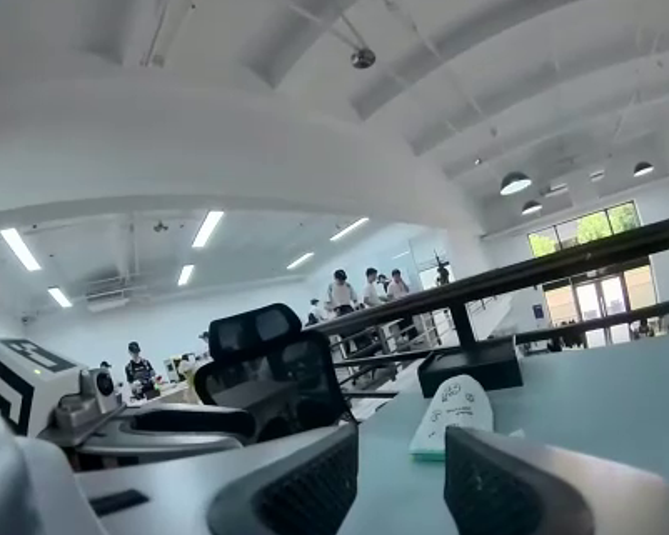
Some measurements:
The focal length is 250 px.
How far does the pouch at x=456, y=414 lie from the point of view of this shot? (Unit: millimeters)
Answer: 350 millimeters
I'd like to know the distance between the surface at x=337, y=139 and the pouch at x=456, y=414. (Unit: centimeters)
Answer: 360.5 centimeters
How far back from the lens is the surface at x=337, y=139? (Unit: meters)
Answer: 3.344 meters
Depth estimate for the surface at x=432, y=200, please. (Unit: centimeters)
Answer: 456.5 centimeters
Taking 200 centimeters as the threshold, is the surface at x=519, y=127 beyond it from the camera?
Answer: Yes
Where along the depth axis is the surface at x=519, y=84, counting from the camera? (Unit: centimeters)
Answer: 288.1 centimeters
